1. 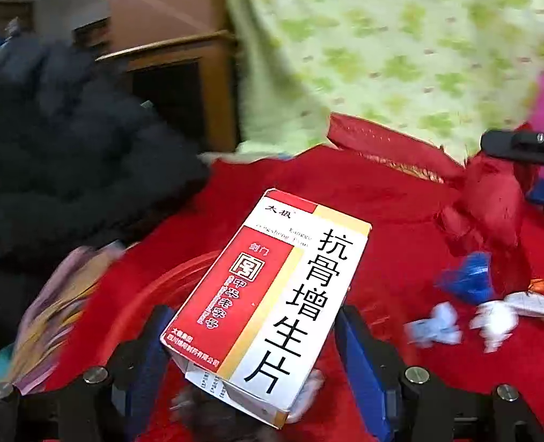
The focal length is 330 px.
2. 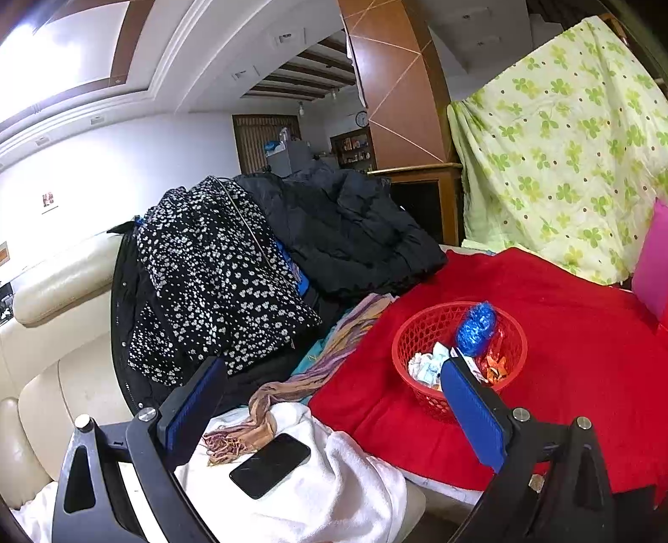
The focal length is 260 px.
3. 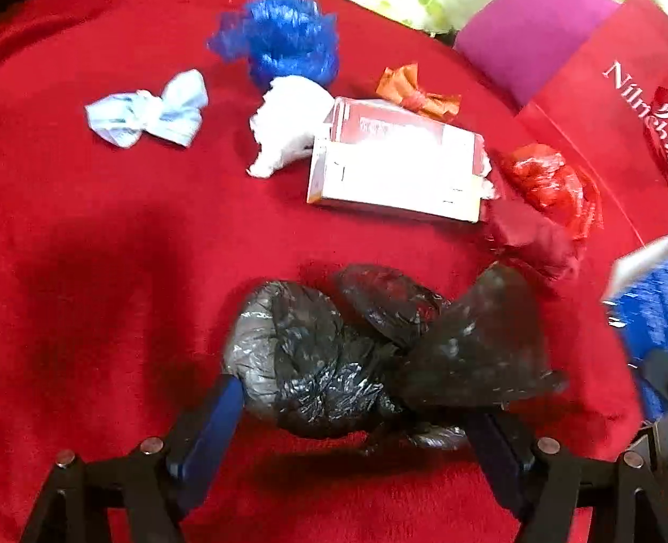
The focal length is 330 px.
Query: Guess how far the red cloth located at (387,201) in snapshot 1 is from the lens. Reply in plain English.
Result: Its depth is about 28.2 inches.
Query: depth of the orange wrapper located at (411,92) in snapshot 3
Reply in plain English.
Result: Maybe 9.0 inches.
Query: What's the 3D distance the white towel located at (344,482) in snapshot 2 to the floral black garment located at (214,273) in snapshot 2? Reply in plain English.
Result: It's about 18.0 inches.
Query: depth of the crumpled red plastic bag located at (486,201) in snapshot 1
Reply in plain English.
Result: About 5.2 inches from the camera.
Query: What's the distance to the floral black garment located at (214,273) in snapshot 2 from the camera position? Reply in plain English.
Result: About 19.6 inches.
